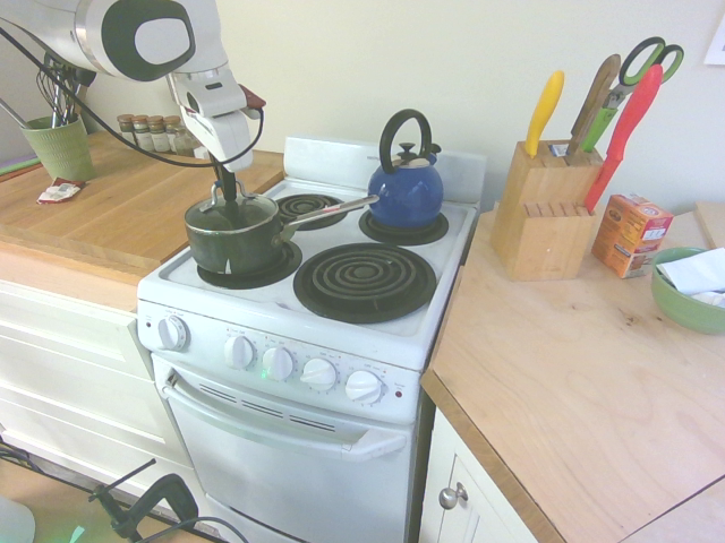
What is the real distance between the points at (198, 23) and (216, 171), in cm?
22.2
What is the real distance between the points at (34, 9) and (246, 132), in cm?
25.5
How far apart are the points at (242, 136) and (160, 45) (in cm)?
13.8
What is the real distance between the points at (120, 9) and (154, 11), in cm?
3.3
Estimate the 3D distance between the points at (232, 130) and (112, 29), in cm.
16.5
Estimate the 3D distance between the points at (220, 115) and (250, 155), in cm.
6.3
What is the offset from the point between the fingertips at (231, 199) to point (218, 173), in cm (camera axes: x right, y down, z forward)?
-1.0, -3.5, -4.1
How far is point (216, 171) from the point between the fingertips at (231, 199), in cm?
5.7
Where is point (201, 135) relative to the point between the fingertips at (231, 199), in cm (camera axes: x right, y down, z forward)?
-2.3, -8.5, -7.9
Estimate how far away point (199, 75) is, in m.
0.572
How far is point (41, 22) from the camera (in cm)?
49.8
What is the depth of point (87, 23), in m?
0.466
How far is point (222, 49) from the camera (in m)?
0.586
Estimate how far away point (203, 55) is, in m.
0.563
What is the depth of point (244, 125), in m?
0.589
